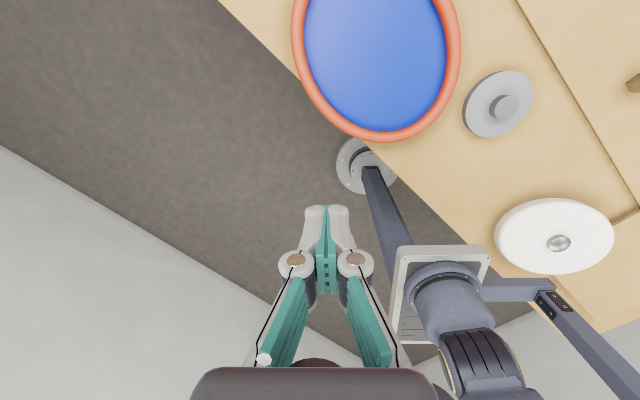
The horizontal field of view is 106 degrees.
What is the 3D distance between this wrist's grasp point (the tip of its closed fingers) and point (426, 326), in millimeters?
349

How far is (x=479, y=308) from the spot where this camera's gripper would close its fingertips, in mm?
361

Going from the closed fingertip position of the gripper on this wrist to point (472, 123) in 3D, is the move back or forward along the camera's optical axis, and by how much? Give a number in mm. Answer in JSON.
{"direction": "forward", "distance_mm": 342}

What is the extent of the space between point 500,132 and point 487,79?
0.110 metres

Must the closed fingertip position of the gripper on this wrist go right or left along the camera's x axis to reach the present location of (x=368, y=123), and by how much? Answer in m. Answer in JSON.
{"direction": "right", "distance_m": 0.091}

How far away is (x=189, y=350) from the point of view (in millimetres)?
1389

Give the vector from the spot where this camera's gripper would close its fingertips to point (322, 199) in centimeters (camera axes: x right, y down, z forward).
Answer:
(1.2, -2.3, 136.8)

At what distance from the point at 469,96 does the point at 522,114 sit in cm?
11.0

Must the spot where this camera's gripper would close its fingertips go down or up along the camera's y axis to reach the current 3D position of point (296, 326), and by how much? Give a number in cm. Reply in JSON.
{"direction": "down", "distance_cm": 2.7}

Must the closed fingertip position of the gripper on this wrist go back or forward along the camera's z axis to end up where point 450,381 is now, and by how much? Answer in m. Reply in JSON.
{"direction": "forward", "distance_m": 0.183}

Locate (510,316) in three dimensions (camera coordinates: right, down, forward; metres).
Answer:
(1.536, 0.939, 1.943)

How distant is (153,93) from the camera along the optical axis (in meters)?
1.247

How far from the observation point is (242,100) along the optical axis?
1.245 m

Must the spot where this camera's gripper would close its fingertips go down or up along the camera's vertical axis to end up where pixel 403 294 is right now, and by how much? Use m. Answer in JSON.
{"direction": "down", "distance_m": 0.164}

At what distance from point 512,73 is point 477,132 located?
0.359ft

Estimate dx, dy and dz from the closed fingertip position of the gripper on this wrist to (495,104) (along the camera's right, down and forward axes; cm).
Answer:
(31.8, -19.5, 30.7)

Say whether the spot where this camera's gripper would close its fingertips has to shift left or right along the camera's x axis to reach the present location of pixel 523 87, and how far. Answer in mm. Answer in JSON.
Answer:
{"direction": "right", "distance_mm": 368}

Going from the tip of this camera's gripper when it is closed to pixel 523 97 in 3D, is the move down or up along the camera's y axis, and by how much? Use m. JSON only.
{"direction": "up", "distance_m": 0.211}

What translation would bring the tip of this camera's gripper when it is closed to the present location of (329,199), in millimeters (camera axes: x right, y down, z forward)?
(55, -23, 1366)

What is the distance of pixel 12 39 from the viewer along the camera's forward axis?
1157 millimetres
